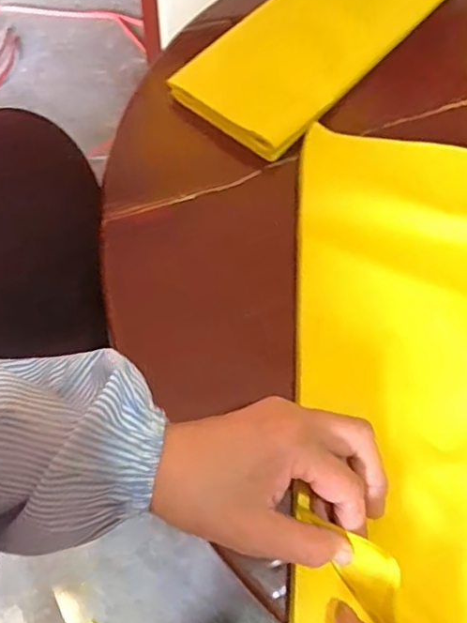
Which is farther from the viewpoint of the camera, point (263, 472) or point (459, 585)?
point (459, 585)

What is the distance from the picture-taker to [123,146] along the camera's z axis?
468mm

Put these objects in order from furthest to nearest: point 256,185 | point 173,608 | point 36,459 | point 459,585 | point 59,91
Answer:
point 59,91 > point 173,608 > point 256,185 > point 459,585 > point 36,459

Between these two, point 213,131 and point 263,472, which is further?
point 213,131

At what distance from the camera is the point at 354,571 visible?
0.32 m

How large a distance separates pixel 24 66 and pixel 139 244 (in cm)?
95.4

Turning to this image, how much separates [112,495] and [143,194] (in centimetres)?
24.4

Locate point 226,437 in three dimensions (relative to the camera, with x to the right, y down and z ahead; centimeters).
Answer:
(-0.4, 6.7, 30.5)

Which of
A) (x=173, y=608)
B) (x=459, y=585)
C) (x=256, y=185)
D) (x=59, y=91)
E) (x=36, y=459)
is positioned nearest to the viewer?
(x=36, y=459)

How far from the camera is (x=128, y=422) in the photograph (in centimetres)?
29.5

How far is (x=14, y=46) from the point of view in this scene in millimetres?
1226

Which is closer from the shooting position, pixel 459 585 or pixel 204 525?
pixel 204 525

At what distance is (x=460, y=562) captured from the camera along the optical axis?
1.105ft

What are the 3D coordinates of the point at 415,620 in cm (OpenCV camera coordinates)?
(10.0, 16.9, 32.7)

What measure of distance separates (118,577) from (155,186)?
23.00 inches

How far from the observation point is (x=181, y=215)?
443 millimetres

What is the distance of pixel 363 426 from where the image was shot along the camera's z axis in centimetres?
33.3

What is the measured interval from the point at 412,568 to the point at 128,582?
1.845 ft

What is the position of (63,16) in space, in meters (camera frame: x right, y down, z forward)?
(-0.384, -0.666, 1.238)

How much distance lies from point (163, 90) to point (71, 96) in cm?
80.7

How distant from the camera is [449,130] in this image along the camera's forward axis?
50.2cm

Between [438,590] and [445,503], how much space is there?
1.85 inches

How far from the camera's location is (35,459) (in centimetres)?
27.1
